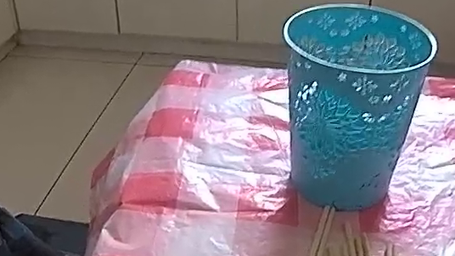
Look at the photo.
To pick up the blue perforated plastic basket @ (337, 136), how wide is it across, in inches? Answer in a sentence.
The blue perforated plastic basket @ (337, 136) is approximately 4.3 in in width.

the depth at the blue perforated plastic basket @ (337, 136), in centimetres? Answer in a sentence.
The range from the camera to the blue perforated plastic basket @ (337, 136) is 43.0 cm.

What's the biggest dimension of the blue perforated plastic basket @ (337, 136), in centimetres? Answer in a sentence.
In real life, the blue perforated plastic basket @ (337, 136) is about 19.2 cm long.

